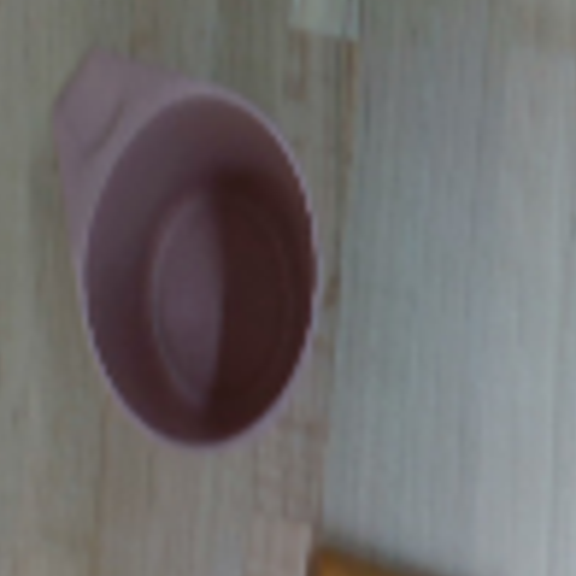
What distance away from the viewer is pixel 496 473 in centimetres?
32.6

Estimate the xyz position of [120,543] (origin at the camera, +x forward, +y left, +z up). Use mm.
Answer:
(328, 75, -86)

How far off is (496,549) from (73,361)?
7.84 inches

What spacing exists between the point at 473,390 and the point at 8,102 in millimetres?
235

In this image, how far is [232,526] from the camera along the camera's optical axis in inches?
12.88

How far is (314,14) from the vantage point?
1.100ft

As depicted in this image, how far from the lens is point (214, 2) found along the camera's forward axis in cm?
33.5

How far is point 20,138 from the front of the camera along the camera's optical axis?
1.102 ft

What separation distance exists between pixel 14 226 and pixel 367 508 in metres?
0.187

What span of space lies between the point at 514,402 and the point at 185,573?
0.516ft

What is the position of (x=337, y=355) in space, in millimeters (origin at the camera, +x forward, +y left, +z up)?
(330, -23, -23)

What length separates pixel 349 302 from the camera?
13.03 inches

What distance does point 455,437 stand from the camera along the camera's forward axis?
32.7cm

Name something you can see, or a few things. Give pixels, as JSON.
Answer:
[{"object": "pink cup", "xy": [196, 261]}]

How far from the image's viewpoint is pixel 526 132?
33.3cm
